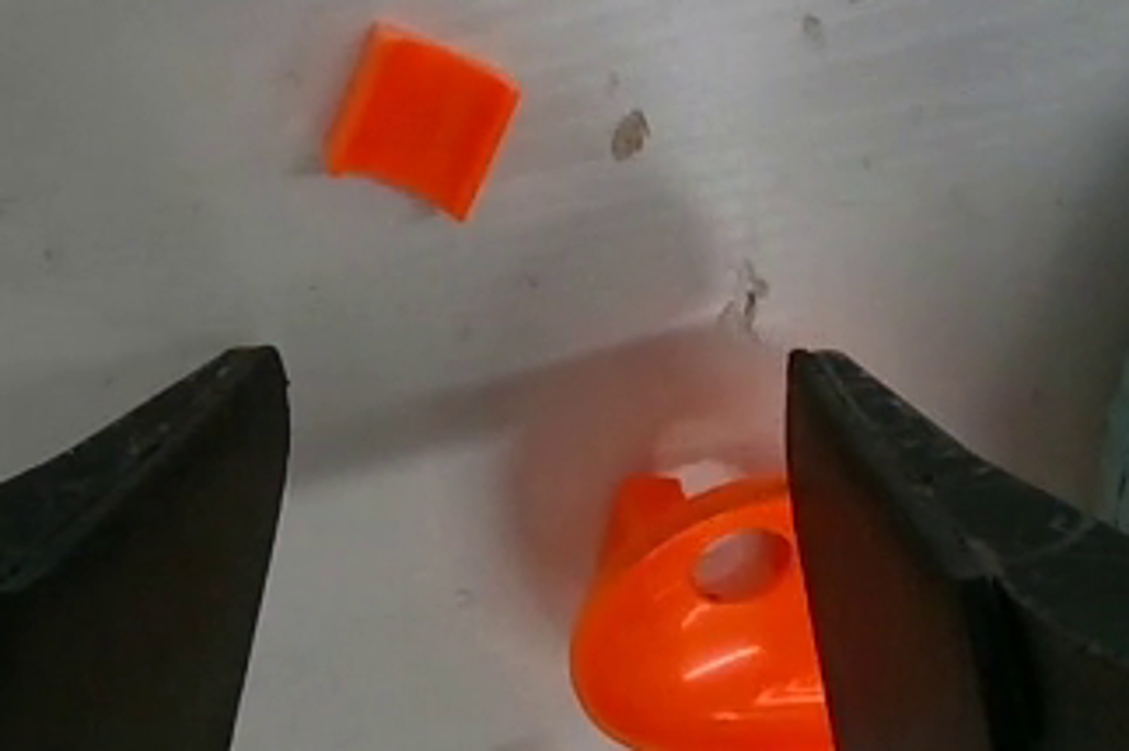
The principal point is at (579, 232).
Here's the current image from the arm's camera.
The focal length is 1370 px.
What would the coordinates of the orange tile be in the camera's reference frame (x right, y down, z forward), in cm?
[-1.7, -1.2, 14.6]
